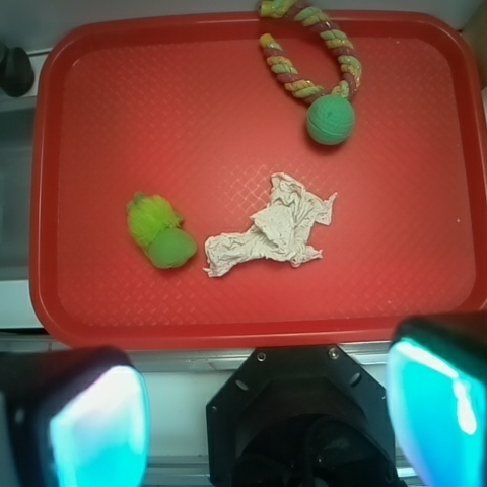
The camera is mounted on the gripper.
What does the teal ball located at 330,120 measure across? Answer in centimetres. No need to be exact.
4 cm
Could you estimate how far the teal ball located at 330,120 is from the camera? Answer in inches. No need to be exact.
11 in
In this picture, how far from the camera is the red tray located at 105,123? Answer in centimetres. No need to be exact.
30 cm
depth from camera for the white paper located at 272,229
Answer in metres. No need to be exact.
0.27 m
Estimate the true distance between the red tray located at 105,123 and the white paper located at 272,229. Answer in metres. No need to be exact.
0.19 m
